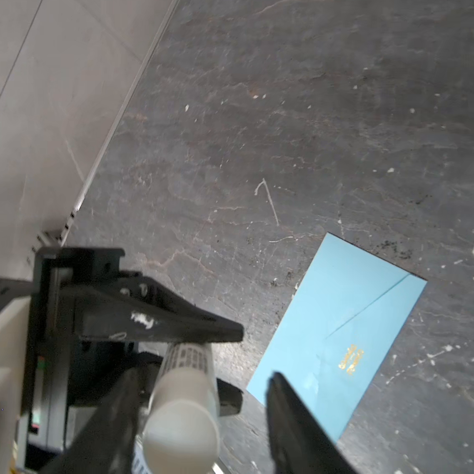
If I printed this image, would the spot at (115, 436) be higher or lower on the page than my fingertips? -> lower
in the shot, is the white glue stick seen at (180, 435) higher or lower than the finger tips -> lower
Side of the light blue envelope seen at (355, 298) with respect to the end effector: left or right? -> right
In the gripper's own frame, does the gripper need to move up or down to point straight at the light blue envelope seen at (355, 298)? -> down
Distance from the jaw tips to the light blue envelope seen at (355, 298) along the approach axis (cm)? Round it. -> 19 cm
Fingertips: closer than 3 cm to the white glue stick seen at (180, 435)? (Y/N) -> Y
